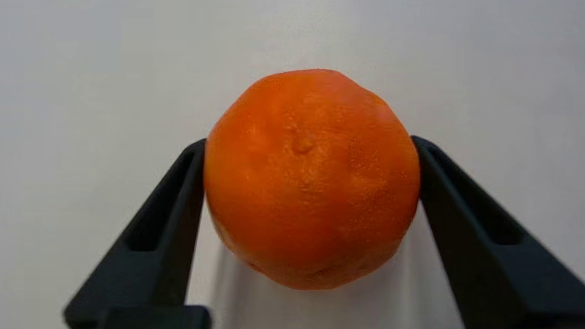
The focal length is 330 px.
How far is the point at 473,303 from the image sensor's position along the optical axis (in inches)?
3.15

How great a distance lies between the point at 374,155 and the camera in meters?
0.083

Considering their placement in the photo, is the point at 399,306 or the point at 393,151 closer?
the point at 393,151

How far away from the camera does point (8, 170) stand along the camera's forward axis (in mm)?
176

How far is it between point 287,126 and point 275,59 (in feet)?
0.394

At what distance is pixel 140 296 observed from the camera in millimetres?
62

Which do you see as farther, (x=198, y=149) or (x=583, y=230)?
(x=583, y=230)

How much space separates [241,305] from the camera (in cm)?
14.1

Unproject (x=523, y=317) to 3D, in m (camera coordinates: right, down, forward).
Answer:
(0.044, 0.029, 0.063)

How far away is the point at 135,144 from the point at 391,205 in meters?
0.146

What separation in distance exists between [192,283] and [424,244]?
0.346 feet

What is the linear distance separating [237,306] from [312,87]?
0.103 meters

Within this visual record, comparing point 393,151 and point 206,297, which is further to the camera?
point 206,297

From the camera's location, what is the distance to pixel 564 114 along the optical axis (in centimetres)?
16.2

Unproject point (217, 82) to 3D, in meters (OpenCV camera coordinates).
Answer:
(-0.043, -0.047, 0.187)

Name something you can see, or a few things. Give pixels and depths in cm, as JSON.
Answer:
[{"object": "orange", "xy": [311, 178], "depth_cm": 7.7}]

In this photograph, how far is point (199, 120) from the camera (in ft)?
0.585

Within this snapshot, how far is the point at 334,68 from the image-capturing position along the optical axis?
7.22 inches
